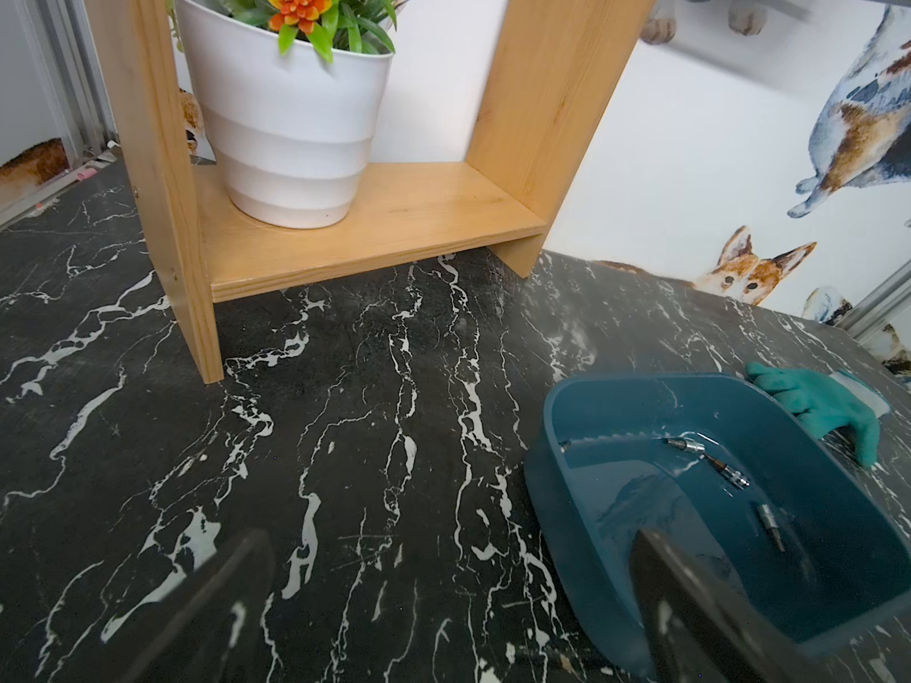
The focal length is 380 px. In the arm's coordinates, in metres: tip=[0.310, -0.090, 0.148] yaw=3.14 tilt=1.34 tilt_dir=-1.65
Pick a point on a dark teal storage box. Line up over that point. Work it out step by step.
Dark teal storage box: pixel (611, 482)
Where the gripper would land: (371, 673)
Offset right in the picture ≈ 0.167 m
Offset up in the picture ≈ 0.114 m
Picture right, in the arm's axes = (cos(yaw), sin(yaw)) = (cos(3.14), sin(3.14)) = (-1.000, 0.002)
Picture up, in the arm's axes = (-sin(yaw), cos(yaw)) = (-0.002, -1.000)
Move = offset right × picture right + offset up × picture up = 0.167 × (-1.000, 0.002) + 0.114 × (-0.002, -1.000) = (-0.167, -0.114) m
Goal = tip + move = (0.310, -0.090) + (-0.167, -0.114) = (0.143, -0.204) m
Distance to move = √((-0.167)² + (-0.114)²) = 0.202 m
Already lined up (within 0.02 m)? 0.202 ≥ 0.02, so no
